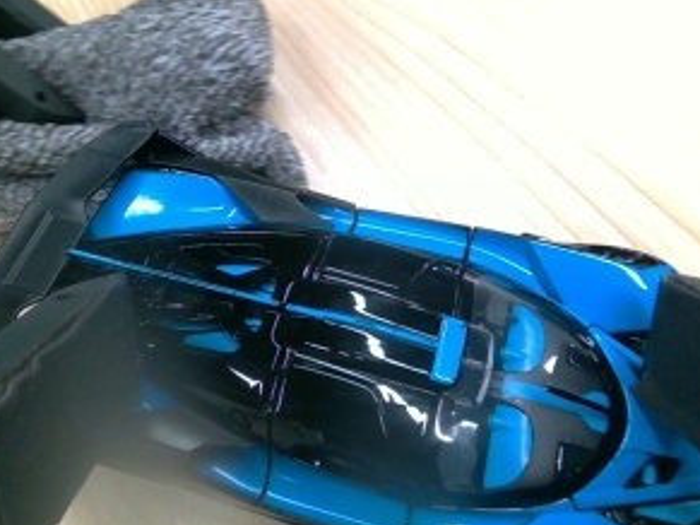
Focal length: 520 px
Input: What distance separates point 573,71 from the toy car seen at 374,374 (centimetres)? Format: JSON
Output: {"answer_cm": 12.8}
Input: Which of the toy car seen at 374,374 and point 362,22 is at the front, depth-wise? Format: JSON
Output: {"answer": "toy car seen at 374,374"}
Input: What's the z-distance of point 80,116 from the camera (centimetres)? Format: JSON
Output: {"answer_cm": 12.6}
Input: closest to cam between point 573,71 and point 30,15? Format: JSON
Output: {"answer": "point 30,15"}
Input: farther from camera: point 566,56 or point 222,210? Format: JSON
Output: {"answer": "point 566,56"}
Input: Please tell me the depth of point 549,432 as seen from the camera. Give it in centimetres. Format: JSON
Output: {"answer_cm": 8.8}
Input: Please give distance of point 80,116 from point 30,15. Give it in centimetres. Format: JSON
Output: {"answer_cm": 2.9}
